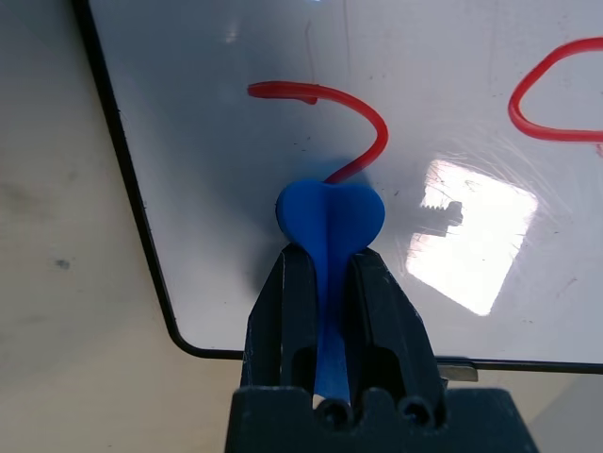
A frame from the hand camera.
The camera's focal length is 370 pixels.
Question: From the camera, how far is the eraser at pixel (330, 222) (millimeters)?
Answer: 112 mm

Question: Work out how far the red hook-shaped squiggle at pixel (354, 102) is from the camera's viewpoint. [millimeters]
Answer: 113 mm

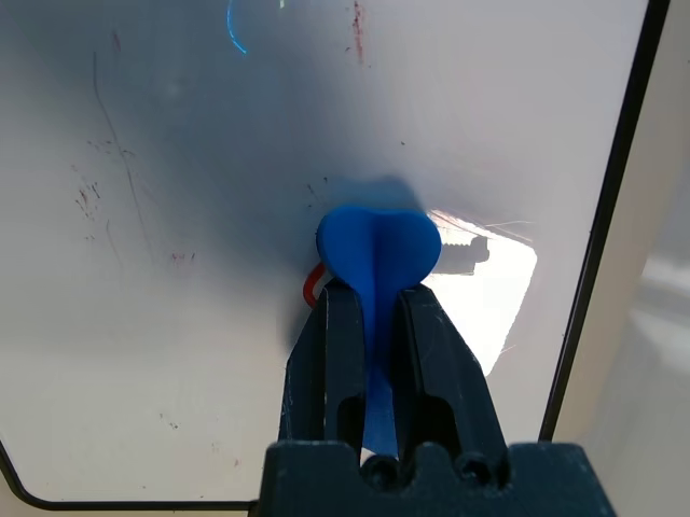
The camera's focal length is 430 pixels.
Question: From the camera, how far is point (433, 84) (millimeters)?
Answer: 118 mm

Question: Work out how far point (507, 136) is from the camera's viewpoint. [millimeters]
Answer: 129 mm

